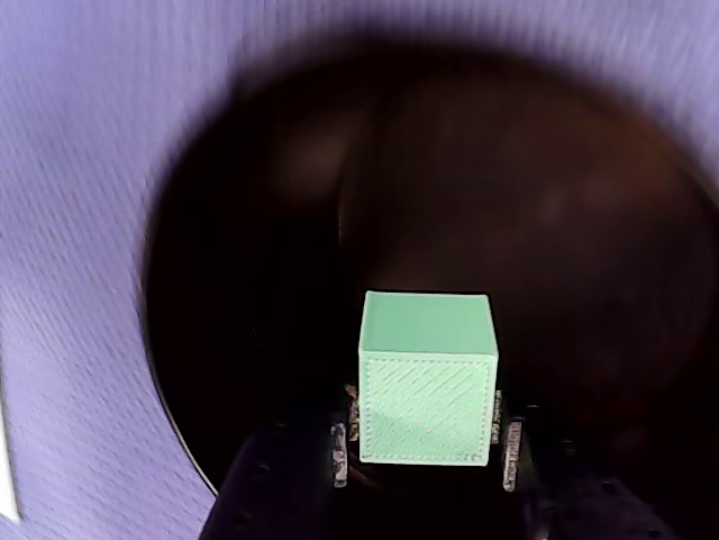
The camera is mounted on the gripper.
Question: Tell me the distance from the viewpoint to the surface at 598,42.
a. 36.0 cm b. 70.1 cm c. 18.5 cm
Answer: c. 18.5 cm

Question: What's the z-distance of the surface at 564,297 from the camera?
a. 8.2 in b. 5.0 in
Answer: a. 8.2 in

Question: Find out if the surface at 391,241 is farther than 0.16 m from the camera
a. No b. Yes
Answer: b. Yes

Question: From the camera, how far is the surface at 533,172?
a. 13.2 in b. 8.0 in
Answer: b. 8.0 in

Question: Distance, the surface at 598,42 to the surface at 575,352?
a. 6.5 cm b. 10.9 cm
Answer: b. 10.9 cm

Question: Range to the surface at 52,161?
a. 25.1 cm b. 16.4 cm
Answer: a. 25.1 cm

